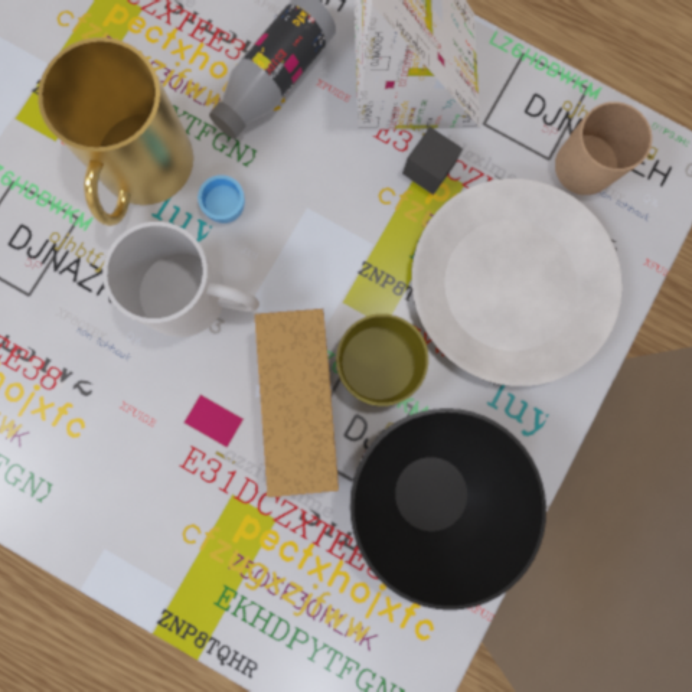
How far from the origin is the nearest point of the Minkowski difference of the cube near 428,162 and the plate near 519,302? 0.016 m
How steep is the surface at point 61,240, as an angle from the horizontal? 0°
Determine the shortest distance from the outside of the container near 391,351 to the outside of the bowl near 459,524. 0.015 m
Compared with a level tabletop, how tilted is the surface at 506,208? 30°
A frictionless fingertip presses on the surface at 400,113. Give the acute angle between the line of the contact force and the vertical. 90°
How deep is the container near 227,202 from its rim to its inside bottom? 0.013 m
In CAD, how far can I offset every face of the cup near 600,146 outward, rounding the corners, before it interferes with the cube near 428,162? 0.090 m
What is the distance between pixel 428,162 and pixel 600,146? 0.166 m
